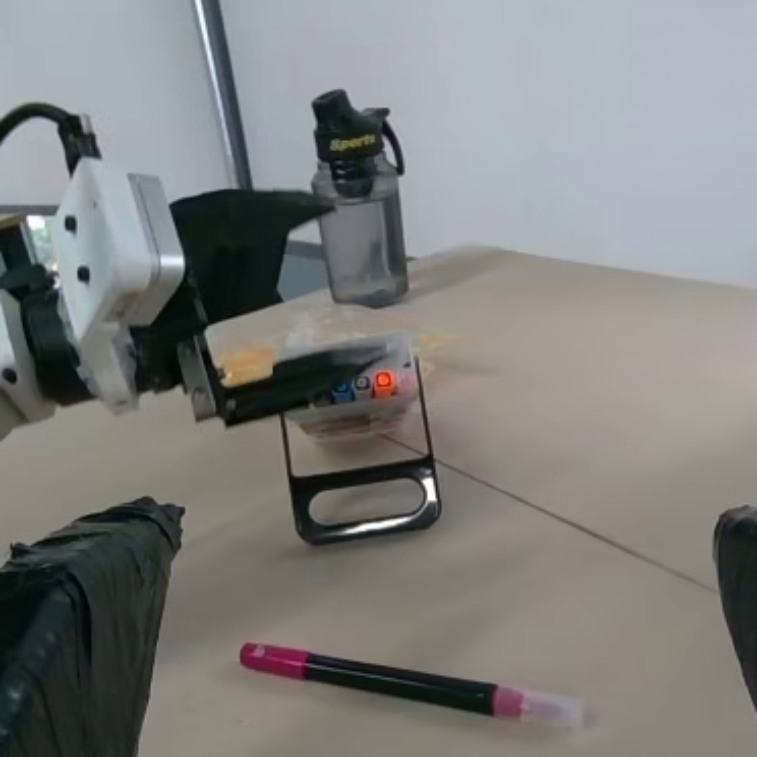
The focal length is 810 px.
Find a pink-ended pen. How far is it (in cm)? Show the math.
Position in the image: (462, 694)
Edge pixels: (240, 654), (582, 716)
Apparent size = √((582 − 240)² + (716 − 654)²) = 348 px
Actual size ≈ 13.9 cm
Distance = focal length × actual size / apparent size = 810 × 13.9 / 348 = 32.4 cm
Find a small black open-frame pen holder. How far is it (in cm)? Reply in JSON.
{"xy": [304, 487], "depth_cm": 41.6}
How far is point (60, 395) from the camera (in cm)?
32.0
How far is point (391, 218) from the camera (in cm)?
75.4
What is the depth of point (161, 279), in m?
0.269
